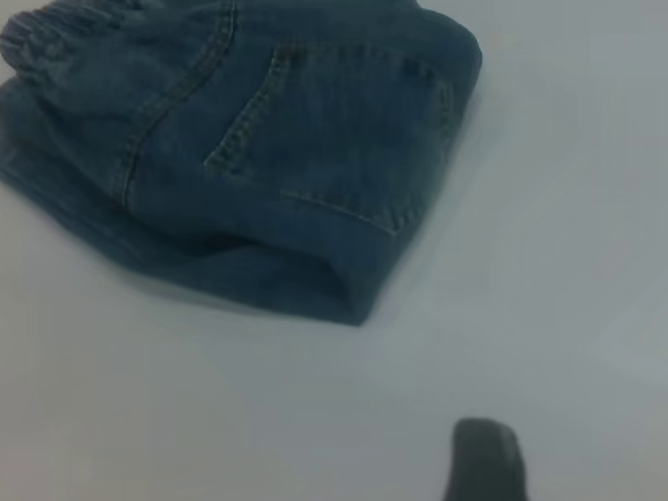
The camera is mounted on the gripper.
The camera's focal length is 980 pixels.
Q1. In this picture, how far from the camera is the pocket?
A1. 54.2cm

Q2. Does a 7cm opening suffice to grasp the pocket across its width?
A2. no

